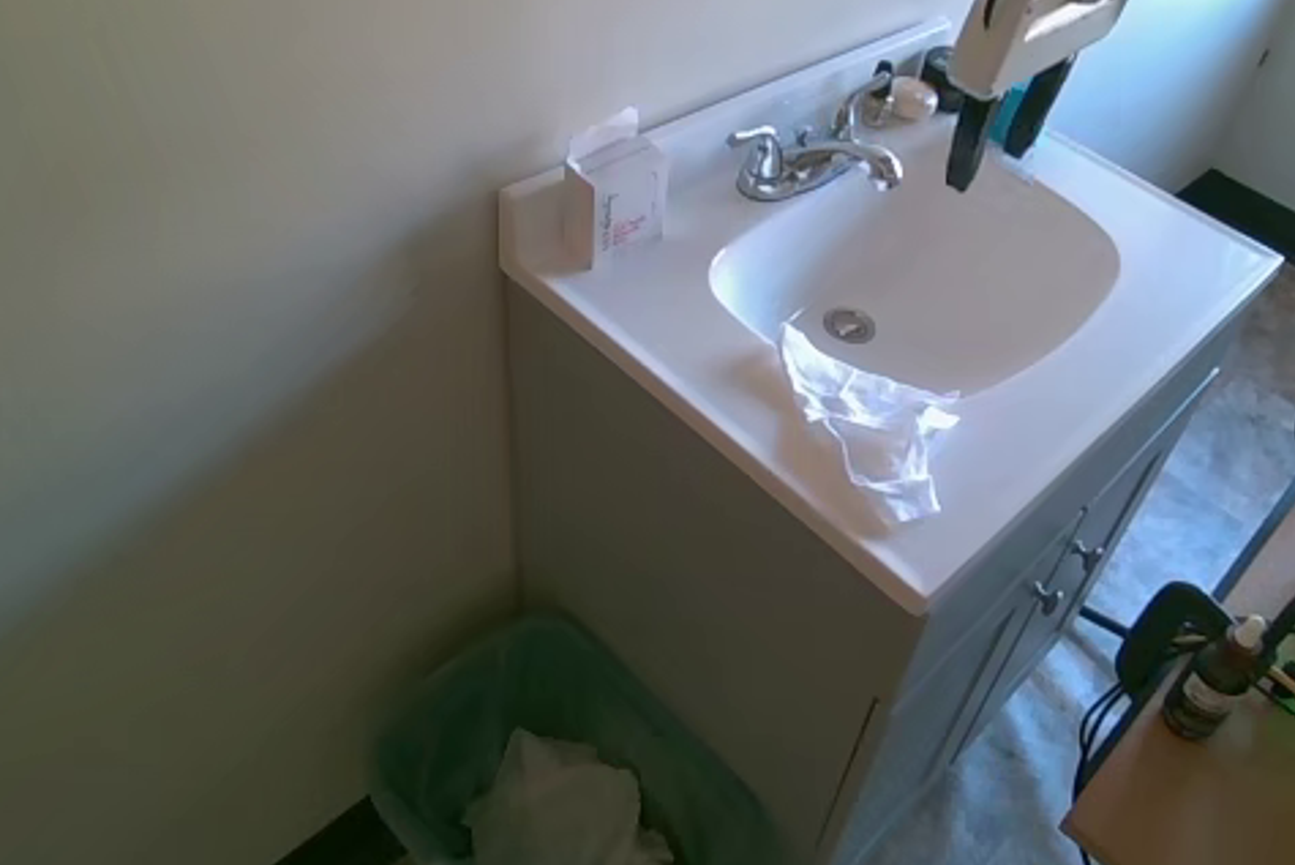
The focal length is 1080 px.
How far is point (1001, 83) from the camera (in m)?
0.716
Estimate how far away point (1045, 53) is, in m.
0.745
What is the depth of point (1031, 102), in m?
0.841
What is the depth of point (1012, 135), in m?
0.865
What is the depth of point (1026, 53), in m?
0.719
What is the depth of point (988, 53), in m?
0.692
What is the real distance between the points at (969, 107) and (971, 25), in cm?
8.1
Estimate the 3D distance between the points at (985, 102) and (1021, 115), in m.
0.113
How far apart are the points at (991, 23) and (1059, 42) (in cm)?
9.3
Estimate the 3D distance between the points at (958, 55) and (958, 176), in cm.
12.0
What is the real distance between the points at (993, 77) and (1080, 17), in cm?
11.0
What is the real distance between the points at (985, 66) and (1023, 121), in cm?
16.8
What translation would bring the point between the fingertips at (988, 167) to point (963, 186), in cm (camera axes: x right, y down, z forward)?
-2.6, 2.0, -3.6
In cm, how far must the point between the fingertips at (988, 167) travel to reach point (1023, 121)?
4.9
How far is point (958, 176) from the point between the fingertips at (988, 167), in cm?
5.0
